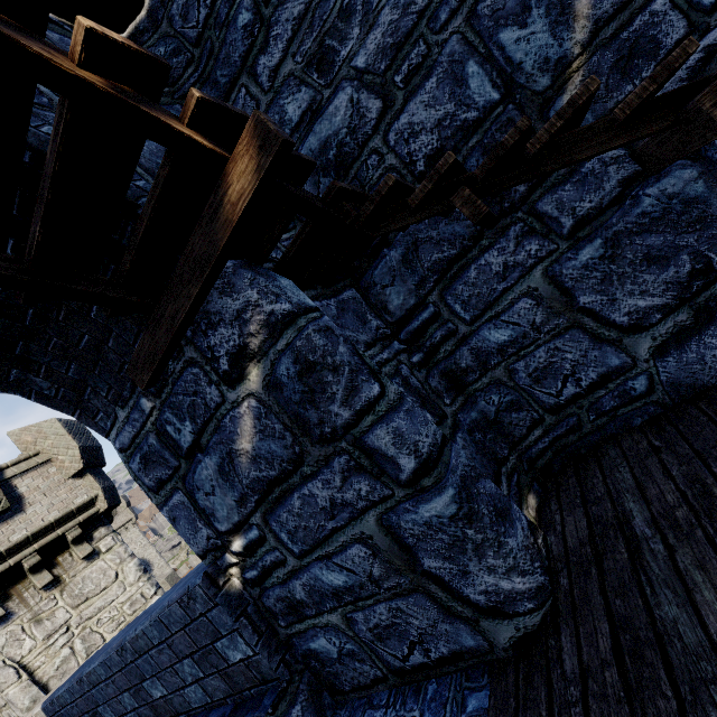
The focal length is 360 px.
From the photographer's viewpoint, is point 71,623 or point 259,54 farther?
point 71,623

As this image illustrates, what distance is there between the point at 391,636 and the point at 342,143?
12.6 feet

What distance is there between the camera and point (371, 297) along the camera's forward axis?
334 centimetres

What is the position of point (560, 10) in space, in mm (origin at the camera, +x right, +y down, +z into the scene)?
(1333, -2293, 2363)

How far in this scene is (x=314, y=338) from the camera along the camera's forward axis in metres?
2.06

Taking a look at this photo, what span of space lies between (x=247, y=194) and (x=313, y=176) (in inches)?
76.0

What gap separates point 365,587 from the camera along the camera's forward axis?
7.71 feet

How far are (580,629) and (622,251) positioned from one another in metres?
2.42

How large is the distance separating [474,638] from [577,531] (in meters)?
0.99

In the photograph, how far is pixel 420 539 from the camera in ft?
6.74

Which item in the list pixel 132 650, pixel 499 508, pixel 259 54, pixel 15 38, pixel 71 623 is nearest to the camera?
pixel 15 38

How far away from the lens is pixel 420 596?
2180 millimetres

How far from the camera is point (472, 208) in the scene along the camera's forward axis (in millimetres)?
1918

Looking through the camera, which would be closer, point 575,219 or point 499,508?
point 499,508

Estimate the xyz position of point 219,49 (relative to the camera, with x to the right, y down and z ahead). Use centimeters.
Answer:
(-132, -291, 338)

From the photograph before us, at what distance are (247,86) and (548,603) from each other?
4.62 meters

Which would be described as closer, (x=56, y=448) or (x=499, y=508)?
(x=499, y=508)

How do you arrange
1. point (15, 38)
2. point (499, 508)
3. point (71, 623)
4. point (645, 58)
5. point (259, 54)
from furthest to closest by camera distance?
point (71, 623) → point (259, 54) → point (645, 58) → point (499, 508) → point (15, 38)

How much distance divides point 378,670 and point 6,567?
36.8 feet

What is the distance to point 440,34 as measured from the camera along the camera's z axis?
2658mm

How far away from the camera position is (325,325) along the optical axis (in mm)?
2201

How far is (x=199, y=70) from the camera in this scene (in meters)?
3.52

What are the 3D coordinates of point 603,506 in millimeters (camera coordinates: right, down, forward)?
(1666, 1010, 2439)
